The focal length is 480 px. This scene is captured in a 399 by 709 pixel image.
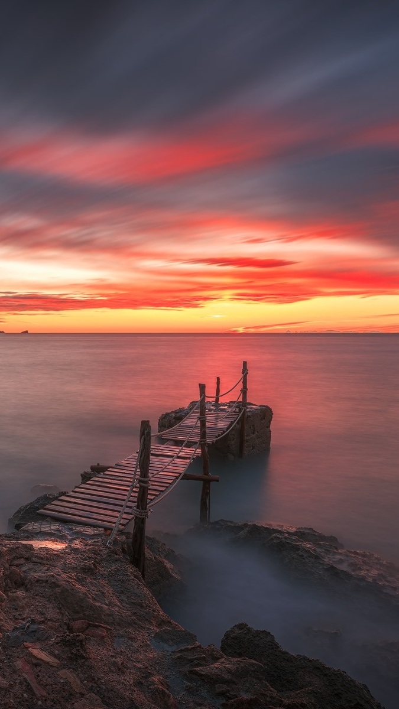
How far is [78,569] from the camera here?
4.83 metres

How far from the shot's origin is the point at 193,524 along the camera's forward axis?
10414mm

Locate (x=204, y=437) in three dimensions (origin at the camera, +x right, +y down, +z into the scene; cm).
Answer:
(11, 175, 1009)

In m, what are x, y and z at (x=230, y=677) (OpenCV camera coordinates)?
(0.25, 2.62, 3.88)

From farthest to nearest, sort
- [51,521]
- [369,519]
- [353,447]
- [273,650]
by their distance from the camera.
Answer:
[353,447] > [369,519] > [51,521] > [273,650]

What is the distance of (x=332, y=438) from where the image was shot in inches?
733

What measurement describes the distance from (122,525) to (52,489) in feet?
20.4

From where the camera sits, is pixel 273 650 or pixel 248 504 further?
pixel 248 504

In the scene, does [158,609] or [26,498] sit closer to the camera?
[158,609]

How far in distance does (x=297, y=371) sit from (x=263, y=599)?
135 ft

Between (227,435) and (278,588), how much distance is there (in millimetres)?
6821

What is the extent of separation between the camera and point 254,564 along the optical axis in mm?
7840

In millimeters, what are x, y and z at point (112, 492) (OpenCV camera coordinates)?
(-1420, 2240, 7773)

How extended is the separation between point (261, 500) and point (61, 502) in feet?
19.9

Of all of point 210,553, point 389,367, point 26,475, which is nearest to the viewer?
point 210,553

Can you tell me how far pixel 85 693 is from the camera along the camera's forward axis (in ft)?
10.8

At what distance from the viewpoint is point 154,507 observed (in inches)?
429

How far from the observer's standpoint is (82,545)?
5648 millimetres

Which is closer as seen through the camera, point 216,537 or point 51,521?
point 51,521

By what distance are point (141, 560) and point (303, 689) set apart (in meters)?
2.52

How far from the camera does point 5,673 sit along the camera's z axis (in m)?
3.22

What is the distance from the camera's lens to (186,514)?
11.0 metres

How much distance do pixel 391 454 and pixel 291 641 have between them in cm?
1151
